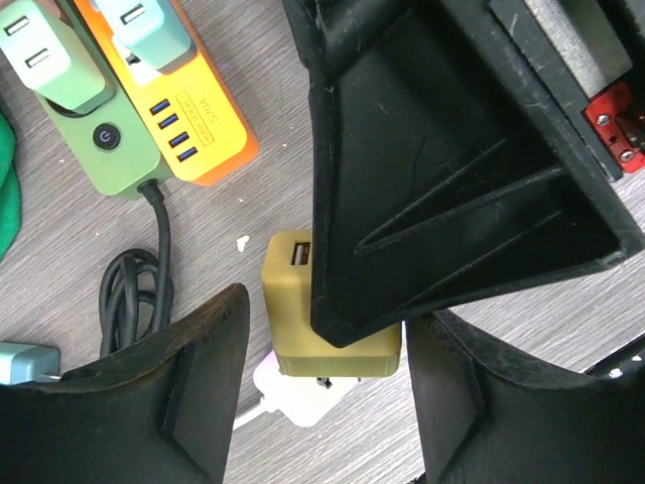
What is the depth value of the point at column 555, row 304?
Approximately 26.9 centimetres.
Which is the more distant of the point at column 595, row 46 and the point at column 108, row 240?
The point at column 108, row 240.
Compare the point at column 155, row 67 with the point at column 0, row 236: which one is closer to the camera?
The point at column 155, row 67.
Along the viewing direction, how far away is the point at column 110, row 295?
Approximately 26.7 centimetres.
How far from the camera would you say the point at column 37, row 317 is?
Approximately 29.4 centimetres.
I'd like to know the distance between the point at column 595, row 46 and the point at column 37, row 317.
Approximately 33.6 centimetres.
